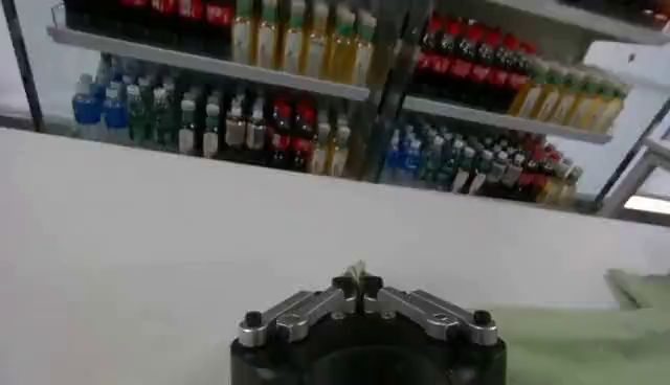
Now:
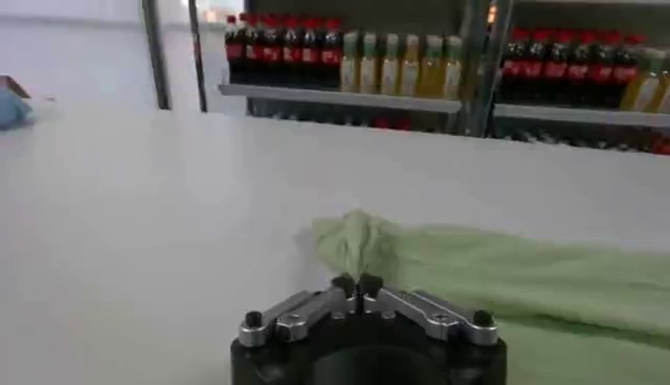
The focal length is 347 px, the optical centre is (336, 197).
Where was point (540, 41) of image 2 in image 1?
[451, 35]
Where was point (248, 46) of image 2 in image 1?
out of view
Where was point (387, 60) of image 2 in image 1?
[291, 30]
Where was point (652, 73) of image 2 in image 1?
[537, 83]
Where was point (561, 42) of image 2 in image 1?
[469, 39]
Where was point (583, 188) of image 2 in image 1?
[535, 294]
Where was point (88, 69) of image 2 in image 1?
out of view
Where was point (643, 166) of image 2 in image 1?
[568, 237]
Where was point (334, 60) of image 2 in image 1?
[223, 19]
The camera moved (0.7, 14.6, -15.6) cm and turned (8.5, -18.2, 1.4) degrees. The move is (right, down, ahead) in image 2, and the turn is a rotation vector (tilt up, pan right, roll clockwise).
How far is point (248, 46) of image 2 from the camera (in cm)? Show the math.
Same point in image 1: out of view, so can't triangulate
Estimated depth: about 124.2 cm
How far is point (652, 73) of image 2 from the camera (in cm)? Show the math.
Same point in image 1: (537, 83)
Lens distortion: small
With the camera's turn undone = (537, 83) rotated by (-8.5, 18.2, -1.4) degrees = (706, 107)
Shift in x = 706 - 652 = 54 px
Pixels from centre = 706 - 336 = 370 px
Depth = (focal length * move right - pixels from centre * move ahead) / shift = (347 * 0.7 - 370 * (-15.6)) / 54 = (242.9 - (-5772)) / 54 = 6014.9 / 54 = 111.4 cm
